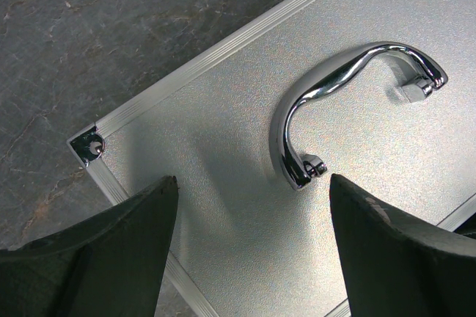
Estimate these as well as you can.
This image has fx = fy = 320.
**Question:** How far does the hand have to reach forward to get level with the chrome handle in inches? Return JSON.
**Answer:** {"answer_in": 0.4}

**Question:** Does the ray from the fingers go within 2 in of the chrome handle? Return JSON.
**Answer:** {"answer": true}

